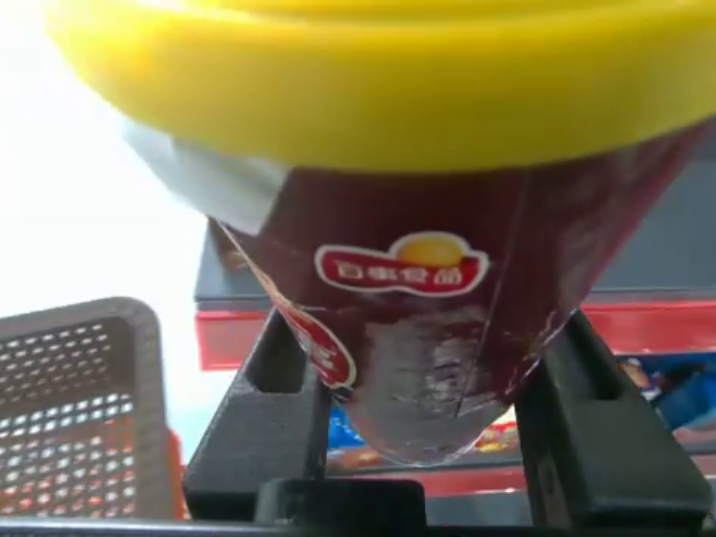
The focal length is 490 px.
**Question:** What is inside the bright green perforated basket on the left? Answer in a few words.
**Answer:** The basket is grey-brown, not green.

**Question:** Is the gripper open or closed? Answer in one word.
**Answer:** Open

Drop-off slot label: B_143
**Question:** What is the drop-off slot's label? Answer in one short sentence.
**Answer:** The drop-off slot's label is B_143.

**Question:** Camera distance of the cart basket located at (x=35, y=396), in m?
**Answer:** Around 0.380 meters.

**Question:** How far away from the viewer does point (x=5, y=391) sit, in m?
**Answer:** Around 0.372 meters.

**Question:** How much distance separates the camera from point (x=254, y=296), in m?
**Answer:** Around 0.308 meters.

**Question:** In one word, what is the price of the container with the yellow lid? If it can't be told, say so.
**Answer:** Unknown

